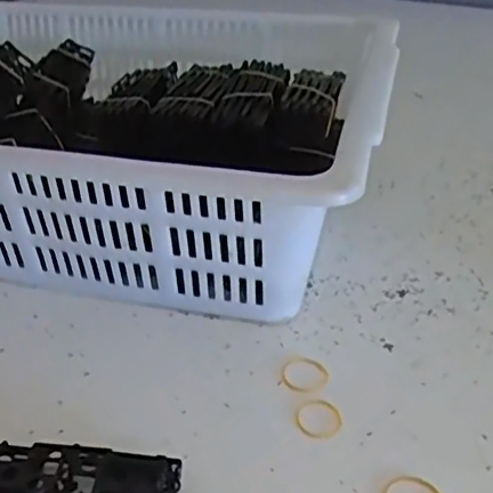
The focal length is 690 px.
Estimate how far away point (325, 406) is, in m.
0.432
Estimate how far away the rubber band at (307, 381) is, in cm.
46.6
